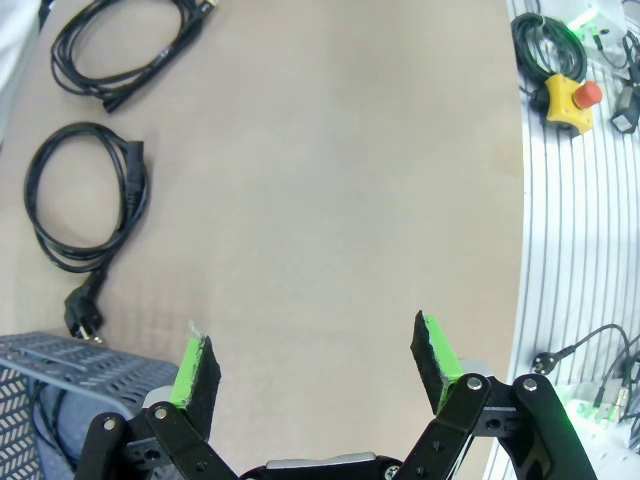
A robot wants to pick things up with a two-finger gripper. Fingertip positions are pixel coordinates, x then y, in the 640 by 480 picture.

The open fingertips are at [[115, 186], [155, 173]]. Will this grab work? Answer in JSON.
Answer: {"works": true}

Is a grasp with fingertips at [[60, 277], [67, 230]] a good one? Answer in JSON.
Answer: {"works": true}

